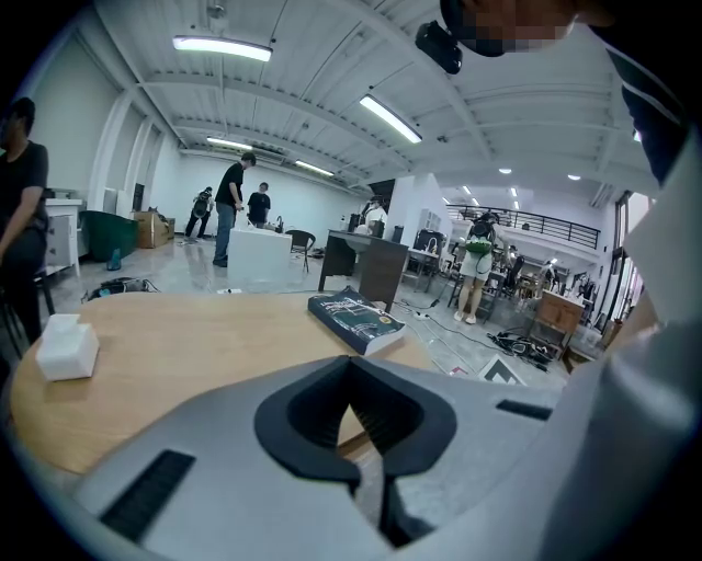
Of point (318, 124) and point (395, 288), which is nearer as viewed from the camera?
point (395, 288)

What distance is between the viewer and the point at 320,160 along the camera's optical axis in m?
3.923

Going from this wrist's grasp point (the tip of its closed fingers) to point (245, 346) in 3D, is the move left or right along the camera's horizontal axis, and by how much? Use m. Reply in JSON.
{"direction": "left", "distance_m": 0.220}

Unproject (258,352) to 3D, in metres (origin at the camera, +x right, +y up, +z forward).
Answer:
(-0.180, -0.151, 0.288)

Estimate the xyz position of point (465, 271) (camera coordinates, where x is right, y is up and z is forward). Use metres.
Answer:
(1.675, 0.081, 2.087)

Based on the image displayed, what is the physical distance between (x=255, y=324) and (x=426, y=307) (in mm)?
2400

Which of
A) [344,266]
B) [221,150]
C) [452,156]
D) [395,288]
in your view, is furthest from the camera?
[221,150]

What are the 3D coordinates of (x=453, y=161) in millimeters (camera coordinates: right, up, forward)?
(2103, 2326, 2595)

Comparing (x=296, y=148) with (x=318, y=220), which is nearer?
(x=296, y=148)

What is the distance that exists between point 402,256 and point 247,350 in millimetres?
1438

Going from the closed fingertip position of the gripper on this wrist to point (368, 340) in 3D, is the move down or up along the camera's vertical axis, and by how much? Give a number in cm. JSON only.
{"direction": "down", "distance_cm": 8.7}

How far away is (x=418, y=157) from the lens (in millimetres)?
3086

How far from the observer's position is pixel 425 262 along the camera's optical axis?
3.338 meters

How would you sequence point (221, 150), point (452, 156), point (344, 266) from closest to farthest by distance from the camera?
point (344, 266), point (452, 156), point (221, 150)

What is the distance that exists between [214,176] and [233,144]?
47.30 inches

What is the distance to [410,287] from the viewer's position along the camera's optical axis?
3420 millimetres

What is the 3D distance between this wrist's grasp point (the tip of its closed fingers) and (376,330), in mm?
305

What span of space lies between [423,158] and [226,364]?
14.547 ft

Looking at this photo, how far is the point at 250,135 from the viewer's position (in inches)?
110.92

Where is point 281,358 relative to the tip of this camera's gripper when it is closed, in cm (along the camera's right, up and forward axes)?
(-14.0, -10.7, 17.9)

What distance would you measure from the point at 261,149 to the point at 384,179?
3478mm

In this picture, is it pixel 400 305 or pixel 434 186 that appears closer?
pixel 400 305

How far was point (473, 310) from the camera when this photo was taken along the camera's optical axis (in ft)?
6.628

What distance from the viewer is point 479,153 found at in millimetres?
2147

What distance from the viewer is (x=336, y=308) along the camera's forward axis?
467 millimetres

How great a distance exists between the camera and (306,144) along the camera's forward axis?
346.0cm

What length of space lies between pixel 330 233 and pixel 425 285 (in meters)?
2.672
